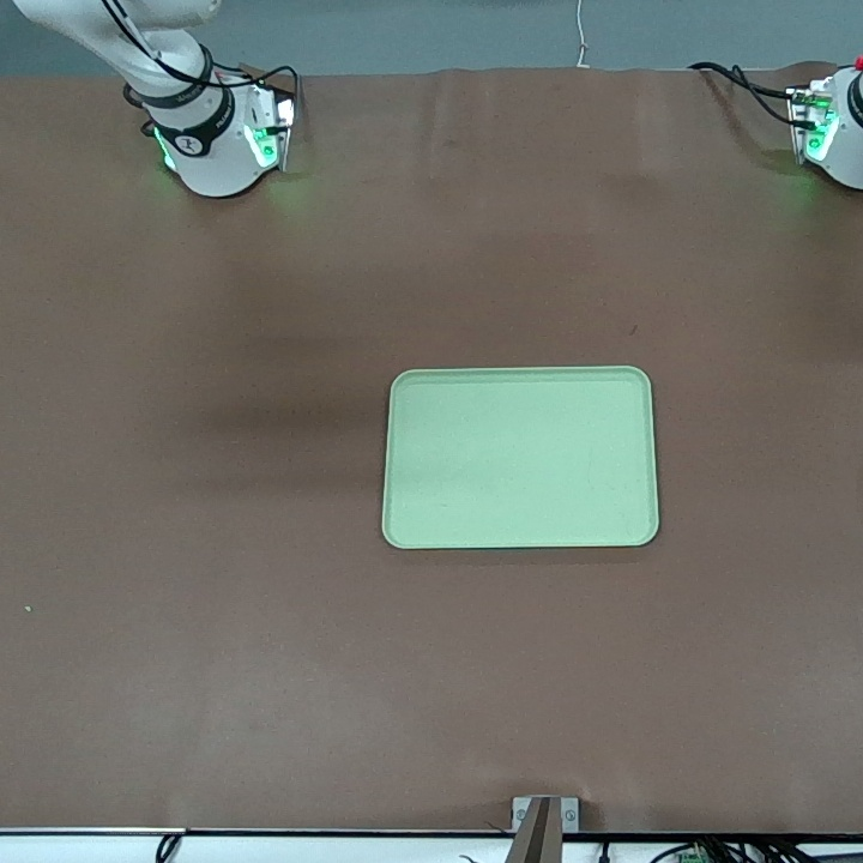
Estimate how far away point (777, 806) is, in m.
0.967
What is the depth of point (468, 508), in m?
1.107
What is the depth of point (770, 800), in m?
0.969
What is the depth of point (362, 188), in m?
1.308
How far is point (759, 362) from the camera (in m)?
1.183
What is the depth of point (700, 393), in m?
1.161
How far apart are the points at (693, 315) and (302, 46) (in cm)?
193.8
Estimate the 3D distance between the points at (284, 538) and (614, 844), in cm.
58.8
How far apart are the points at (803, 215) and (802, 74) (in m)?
0.284
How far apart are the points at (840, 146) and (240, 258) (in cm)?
97.1
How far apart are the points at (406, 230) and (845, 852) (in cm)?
107.0
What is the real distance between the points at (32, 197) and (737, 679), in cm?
133.6
